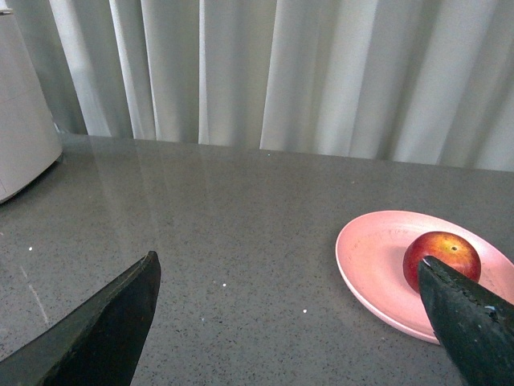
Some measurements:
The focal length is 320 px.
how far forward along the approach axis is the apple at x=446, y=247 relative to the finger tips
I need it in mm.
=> About 209mm.
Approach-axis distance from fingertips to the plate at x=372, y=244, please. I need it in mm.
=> About 295mm.
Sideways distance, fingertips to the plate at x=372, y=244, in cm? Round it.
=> Right 16cm.
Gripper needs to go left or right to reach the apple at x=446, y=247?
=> Right.
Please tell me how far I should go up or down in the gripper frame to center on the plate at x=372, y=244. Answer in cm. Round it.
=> Down 23cm.
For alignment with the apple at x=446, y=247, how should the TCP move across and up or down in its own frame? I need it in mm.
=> Right 209mm and down 161mm.
